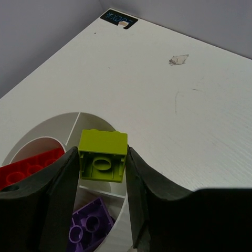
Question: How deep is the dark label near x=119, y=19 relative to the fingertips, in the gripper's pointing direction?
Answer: ~0.398 m

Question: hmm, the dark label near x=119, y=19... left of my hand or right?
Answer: right

